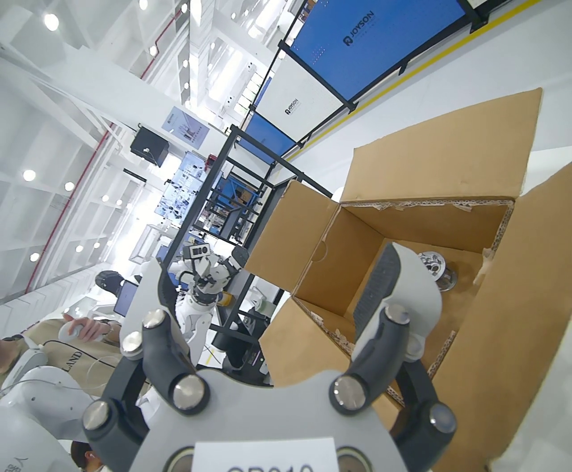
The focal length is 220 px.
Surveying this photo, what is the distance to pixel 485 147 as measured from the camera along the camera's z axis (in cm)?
22.3

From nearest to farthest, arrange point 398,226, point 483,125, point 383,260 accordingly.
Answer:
point 383,260 < point 483,125 < point 398,226

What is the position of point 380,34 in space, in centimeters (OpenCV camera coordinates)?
(93.2, -185.9, 178.9)

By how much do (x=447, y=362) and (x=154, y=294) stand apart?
0.765 feet

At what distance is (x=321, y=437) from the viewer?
52 mm

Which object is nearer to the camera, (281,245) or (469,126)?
(469,126)

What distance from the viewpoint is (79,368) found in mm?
610

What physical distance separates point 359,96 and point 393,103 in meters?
0.688

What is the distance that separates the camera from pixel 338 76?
7.846ft

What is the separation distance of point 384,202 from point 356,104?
2922 millimetres

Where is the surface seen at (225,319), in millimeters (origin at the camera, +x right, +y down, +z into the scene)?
(-231, 352, 924)

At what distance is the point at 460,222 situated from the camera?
0.916ft

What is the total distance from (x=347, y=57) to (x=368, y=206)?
2.598m

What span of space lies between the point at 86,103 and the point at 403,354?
15.305 ft

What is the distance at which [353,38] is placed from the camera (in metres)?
1.930

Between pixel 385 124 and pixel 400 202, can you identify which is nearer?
pixel 400 202

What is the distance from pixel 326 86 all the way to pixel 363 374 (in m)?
3.148

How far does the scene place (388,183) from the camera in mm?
348

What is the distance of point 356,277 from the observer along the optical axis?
516mm

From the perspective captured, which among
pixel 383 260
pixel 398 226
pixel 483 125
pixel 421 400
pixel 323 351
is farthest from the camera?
pixel 398 226

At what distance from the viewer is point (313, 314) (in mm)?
383

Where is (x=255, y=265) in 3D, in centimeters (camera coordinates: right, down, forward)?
(-5.1, 6.1, 46.0)

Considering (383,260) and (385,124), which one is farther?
(385,124)
